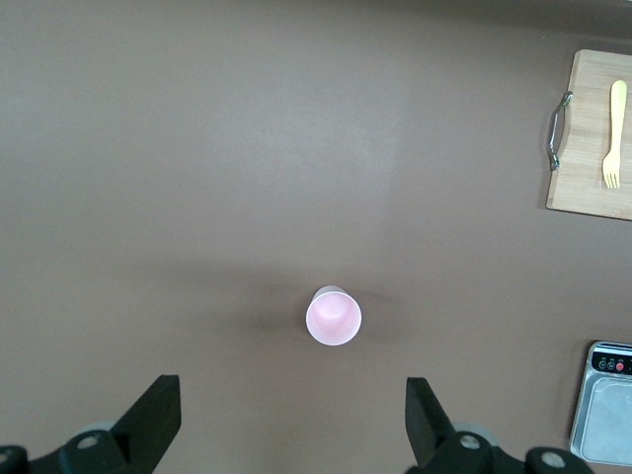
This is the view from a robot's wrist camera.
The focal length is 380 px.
Prompt: Straight-line distance, gripper fingertips to the pink cup?
Response: 0.448 m

